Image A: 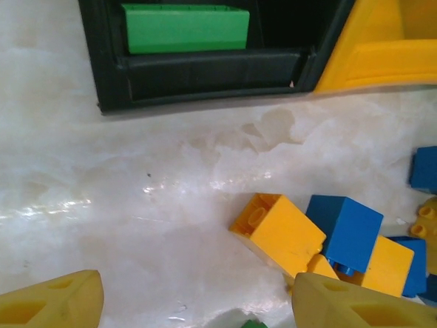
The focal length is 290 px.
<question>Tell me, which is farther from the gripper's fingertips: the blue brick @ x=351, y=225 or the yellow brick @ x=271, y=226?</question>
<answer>the blue brick</answer>
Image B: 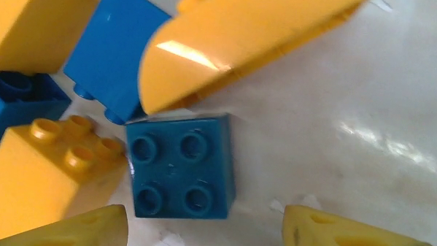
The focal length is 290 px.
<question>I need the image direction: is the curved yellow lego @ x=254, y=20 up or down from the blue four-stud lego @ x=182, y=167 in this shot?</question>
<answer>up</answer>
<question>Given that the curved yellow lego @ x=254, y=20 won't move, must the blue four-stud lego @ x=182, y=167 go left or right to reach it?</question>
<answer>right</answer>
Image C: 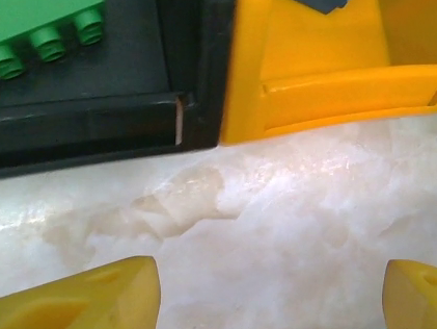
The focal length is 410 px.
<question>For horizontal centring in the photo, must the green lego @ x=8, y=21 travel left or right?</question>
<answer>right</answer>
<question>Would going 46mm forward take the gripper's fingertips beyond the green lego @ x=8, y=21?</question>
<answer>nope</answer>
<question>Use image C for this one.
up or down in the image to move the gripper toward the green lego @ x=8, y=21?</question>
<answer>up</answer>
